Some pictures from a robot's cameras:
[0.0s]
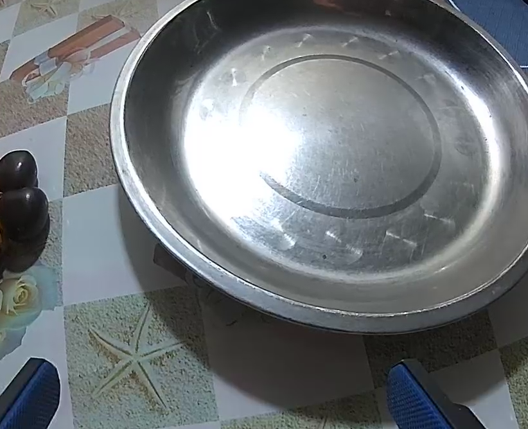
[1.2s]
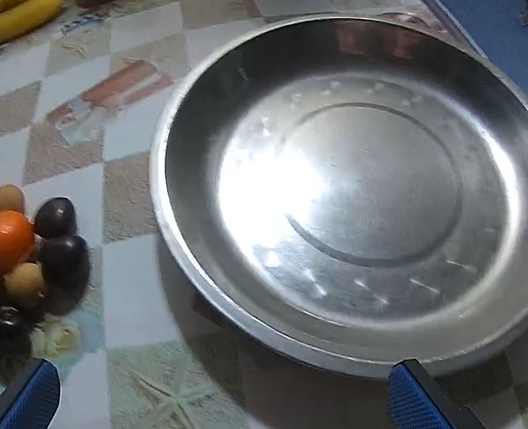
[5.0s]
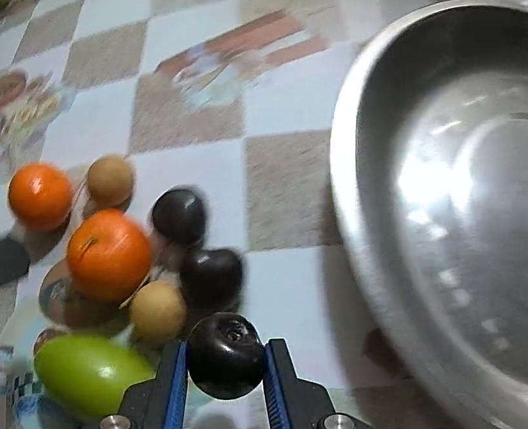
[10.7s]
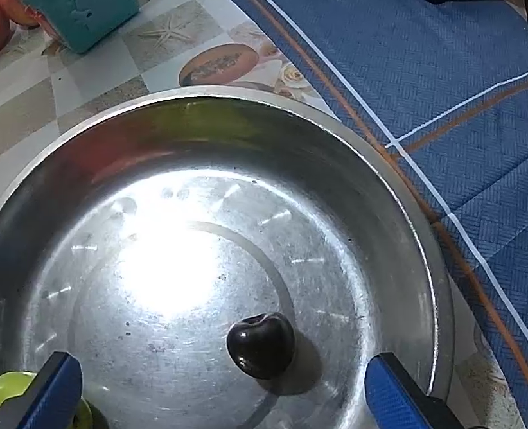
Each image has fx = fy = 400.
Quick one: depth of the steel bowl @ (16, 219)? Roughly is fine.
roughly 7 inches

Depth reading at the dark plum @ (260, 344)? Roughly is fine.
roughly 6 inches

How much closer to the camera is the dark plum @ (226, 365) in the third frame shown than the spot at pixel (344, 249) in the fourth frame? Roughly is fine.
3 inches

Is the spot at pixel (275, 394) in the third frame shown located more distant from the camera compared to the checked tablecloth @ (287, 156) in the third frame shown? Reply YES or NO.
NO

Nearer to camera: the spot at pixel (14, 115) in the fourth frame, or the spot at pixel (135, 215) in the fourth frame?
the spot at pixel (135, 215) in the fourth frame

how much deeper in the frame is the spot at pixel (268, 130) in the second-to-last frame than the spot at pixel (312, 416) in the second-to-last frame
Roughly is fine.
roughly 5 inches

